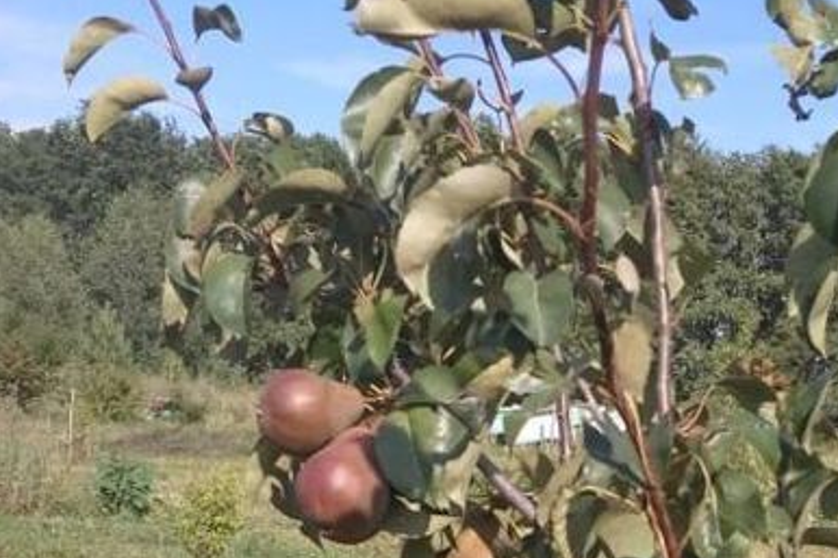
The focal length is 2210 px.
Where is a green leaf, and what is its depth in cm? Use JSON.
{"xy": [441, 1], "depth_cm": 101.0}
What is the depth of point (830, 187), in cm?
117.1
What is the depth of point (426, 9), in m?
1.013
